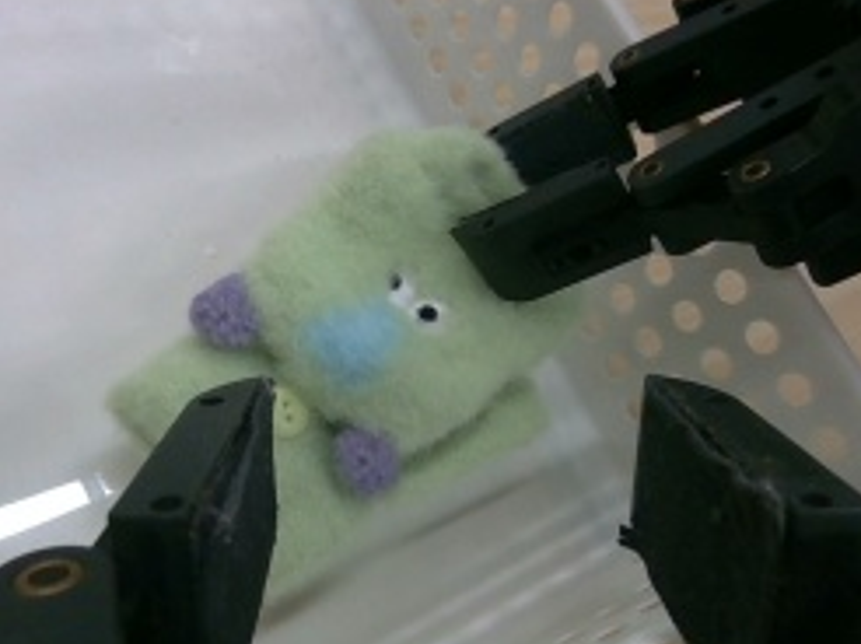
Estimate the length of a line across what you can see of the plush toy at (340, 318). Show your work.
True size: about 7.6 cm
Opposite edges: (266, 235), (475, 467)
Size in pixels = sqrt((475 - 266)^2 + (467 - 235)^2) = 312 px
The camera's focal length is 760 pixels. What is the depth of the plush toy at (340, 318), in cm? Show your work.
Depth = focal length * true size / size in pixels = 760 * 7.6 / 312 = 18.5 cm
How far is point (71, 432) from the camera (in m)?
0.19
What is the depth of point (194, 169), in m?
0.23
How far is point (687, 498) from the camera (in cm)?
8.6
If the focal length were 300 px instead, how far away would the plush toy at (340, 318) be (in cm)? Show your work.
Depth = focal length * true size / size in pixels = 300 * 7.6 / 312 = 7.3 cm
